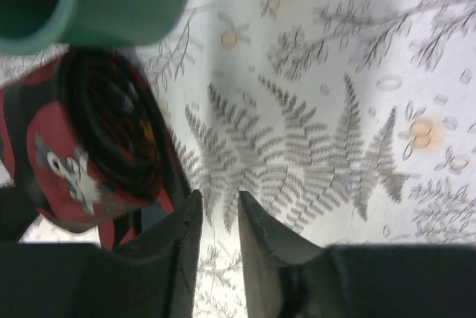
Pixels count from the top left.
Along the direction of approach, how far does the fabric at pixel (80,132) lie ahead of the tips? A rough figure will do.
0.01 metres
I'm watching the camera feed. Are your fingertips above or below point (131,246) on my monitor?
above
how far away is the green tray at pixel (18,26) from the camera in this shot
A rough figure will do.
0.10 metres
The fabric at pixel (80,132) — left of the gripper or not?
yes
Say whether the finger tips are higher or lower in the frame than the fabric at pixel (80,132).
lower
